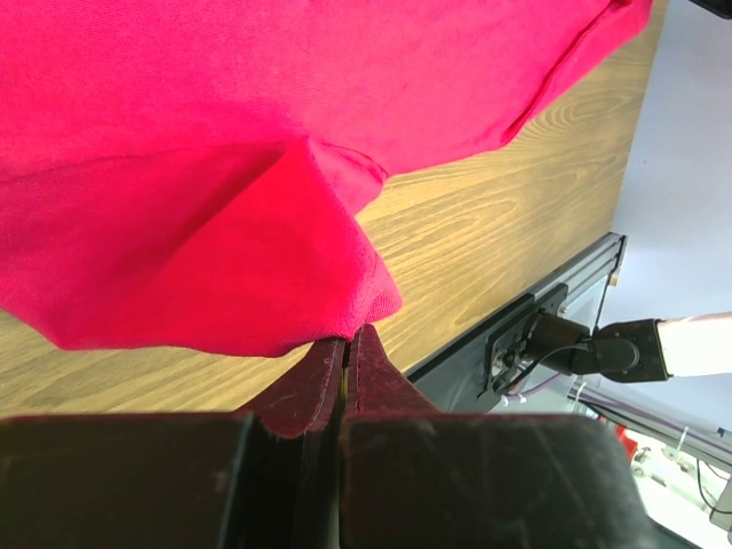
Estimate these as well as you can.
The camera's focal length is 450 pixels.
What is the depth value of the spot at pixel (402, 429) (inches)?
around 1.3 inches
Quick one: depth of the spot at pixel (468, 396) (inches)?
around 18.9 inches
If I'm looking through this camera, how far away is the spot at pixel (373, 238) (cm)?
around 28.9 centimeters
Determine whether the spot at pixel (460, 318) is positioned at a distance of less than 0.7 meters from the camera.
yes
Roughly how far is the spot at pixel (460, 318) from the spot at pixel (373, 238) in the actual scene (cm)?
around 16.4 centimeters
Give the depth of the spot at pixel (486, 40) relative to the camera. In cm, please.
around 30.4 centimeters
